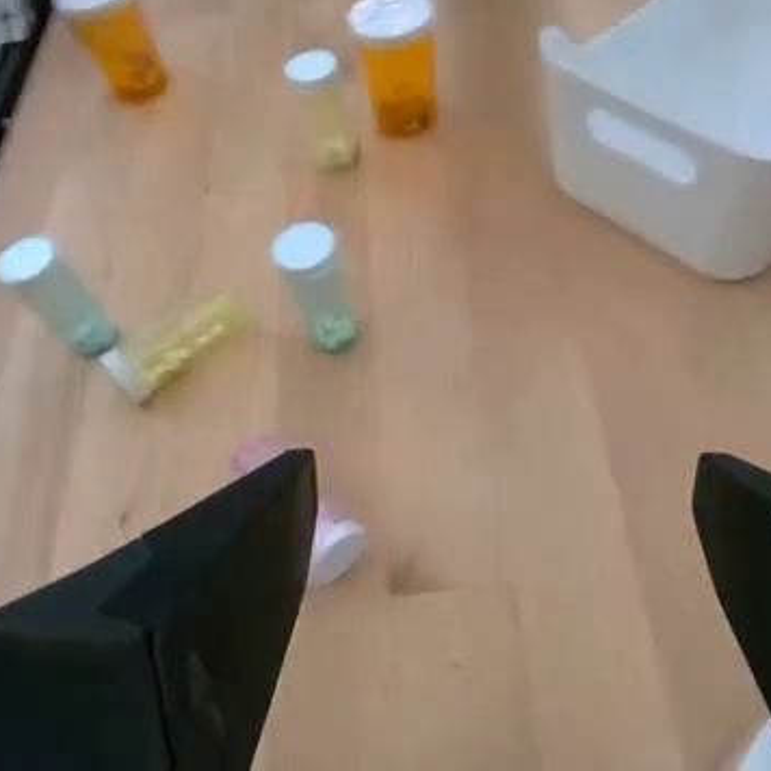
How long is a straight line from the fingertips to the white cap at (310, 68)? 31.9 centimetres
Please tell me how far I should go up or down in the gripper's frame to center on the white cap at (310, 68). up by 8.1 centimetres
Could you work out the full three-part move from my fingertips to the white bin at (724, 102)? right by 15.0 centimetres; up by 6.5 centimetres; forward by 32.8 centimetres
